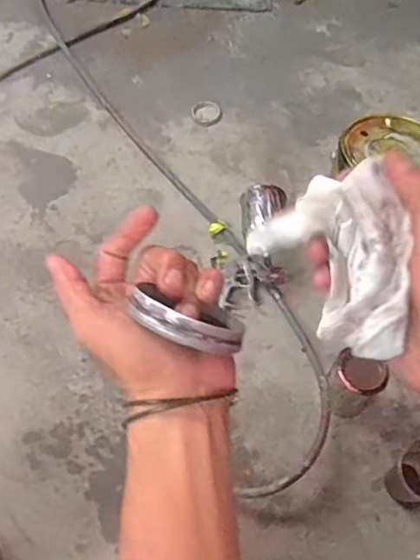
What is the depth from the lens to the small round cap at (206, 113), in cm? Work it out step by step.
Edges: (191, 113), (222, 113)
True size across the line of sight: about 6.6 cm
Apparent size = 222 - 191 = 31 px
Focal length: about 530 px
Distance from the camera = focal length * true size / apparent size = 530 * 6.6 / 31 = 112.8 cm
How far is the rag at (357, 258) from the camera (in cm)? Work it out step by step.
Edges: (370, 156), (370, 360)
True size across the line of sight: about 12.3 cm
Apparent size = 360 - 156 = 204 px
Distance from the camera = focal length * true size / apparent size = 530 * 12.3 / 204 = 32.0 cm
